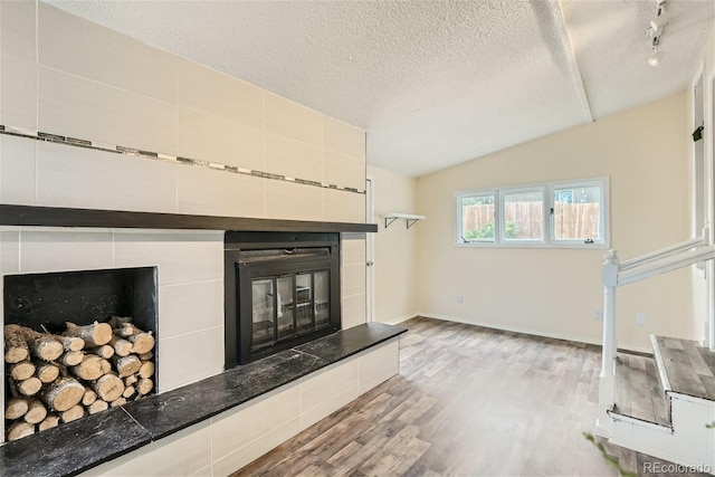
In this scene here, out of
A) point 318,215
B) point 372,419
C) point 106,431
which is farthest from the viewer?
point 318,215

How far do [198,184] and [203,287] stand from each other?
60 centimetres

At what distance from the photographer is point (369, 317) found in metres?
4.40

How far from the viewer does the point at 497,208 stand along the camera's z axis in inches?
184

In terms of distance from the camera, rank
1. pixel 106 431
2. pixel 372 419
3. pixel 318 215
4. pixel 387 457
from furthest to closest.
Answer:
pixel 318 215 > pixel 372 419 > pixel 387 457 > pixel 106 431

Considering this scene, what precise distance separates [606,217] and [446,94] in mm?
2421

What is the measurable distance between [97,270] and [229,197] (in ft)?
2.63

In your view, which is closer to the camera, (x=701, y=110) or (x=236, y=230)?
(x=236, y=230)

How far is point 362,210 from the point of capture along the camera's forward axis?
11.2 feet

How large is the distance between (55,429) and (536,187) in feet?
15.3

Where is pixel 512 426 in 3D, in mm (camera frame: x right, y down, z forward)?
(989, 1200, 2332)

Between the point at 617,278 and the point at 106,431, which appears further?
the point at 617,278

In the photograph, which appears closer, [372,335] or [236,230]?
[236,230]

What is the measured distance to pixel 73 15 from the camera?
1.67 m

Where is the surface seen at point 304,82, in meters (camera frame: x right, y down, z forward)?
(-0.36, -1.05, 2.45)

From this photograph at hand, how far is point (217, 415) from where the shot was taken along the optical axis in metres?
1.82

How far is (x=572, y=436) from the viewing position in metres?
2.22

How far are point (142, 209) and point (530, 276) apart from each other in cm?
412

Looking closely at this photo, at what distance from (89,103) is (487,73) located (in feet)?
8.01

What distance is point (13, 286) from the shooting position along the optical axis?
1728 mm

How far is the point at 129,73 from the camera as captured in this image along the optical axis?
1853 mm

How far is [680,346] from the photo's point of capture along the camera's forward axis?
2.69 meters

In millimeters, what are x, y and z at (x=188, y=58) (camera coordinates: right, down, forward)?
(-954, -1014, 2057)
